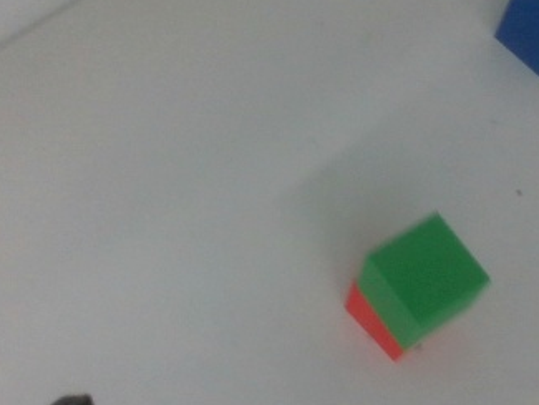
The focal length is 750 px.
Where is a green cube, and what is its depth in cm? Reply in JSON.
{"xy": [422, 279], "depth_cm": 40.1}
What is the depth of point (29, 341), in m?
0.488
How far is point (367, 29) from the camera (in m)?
0.611
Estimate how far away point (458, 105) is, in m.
0.579
